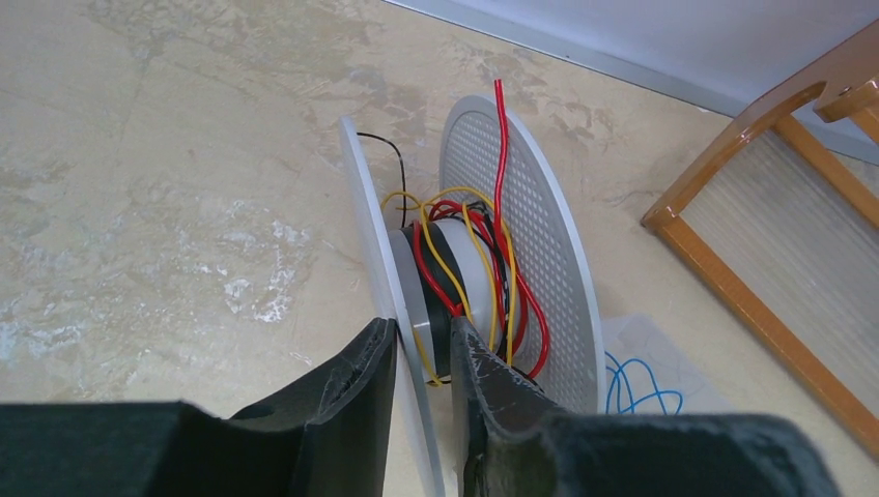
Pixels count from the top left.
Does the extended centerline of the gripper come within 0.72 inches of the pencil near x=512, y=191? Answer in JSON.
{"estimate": null}
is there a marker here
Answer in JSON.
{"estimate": false}
